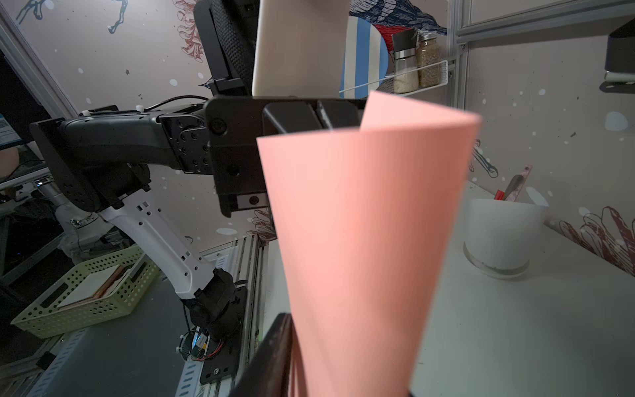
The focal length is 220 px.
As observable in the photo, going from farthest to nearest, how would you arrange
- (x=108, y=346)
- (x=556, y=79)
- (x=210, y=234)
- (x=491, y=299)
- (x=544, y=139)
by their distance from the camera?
(x=210, y=234) > (x=108, y=346) > (x=544, y=139) > (x=556, y=79) > (x=491, y=299)

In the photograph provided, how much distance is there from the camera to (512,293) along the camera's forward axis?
16.85 inches

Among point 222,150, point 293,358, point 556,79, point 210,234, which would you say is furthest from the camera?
point 210,234

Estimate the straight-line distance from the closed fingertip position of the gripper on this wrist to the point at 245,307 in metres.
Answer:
0.523

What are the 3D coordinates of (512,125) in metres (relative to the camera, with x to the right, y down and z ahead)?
(0.498, -0.170, 0.573)

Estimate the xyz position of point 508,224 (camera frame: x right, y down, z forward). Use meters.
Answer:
(0.335, 0.047, 0.393)

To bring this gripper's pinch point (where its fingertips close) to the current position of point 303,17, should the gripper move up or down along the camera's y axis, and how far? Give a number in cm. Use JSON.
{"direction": "up", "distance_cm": 12.9}

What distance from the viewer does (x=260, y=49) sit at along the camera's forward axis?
0.351 feet

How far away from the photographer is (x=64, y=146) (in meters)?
0.277

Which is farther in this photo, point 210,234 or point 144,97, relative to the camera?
point 210,234

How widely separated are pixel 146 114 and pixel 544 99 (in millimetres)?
736

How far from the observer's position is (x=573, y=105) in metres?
0.445

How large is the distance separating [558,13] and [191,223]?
0.990 meters

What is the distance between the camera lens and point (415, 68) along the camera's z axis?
0.562m

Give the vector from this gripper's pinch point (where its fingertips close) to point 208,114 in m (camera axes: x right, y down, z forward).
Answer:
(-0.052, -0.086, 0.009)

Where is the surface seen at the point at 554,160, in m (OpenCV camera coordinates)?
(0.534, -0.076, 0.504)

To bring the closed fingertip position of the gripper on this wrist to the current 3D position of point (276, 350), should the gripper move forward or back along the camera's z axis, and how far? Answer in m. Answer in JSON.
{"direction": "back", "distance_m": 0.022}

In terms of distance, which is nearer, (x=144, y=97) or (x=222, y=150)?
(x=222, y=150)

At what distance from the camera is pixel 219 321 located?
455 millimetres

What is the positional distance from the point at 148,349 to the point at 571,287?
881mm

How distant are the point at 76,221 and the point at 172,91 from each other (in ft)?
3.047

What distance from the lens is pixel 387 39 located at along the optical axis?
1.988 ft

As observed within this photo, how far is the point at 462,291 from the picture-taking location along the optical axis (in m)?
0.452

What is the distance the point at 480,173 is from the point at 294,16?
0.802 meters

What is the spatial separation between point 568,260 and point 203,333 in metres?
0.775

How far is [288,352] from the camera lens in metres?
0.077
